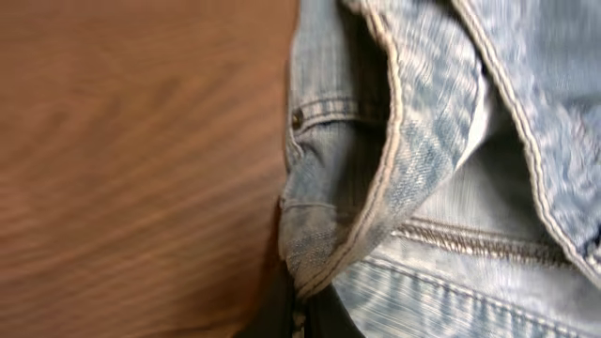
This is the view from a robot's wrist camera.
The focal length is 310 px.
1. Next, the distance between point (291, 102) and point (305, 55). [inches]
1.1 in
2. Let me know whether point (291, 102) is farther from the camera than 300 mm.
no
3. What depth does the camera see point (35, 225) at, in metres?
0.145 m
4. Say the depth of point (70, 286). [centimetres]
13.8 cm
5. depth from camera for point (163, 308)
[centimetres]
13.6 cm
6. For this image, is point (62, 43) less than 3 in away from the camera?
no
